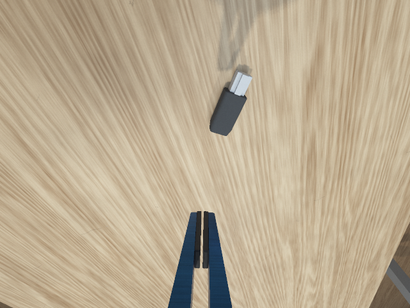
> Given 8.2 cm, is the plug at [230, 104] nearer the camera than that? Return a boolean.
false
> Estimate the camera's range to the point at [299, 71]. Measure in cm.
It's about 16.5 cm away.
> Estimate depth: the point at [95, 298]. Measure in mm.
Approximately 347 mm.
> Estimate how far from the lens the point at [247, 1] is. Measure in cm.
Its depth is about 13.6 cm.
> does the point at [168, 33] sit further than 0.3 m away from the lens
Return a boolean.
false
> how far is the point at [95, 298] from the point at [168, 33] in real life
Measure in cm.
About 40.4 cm.
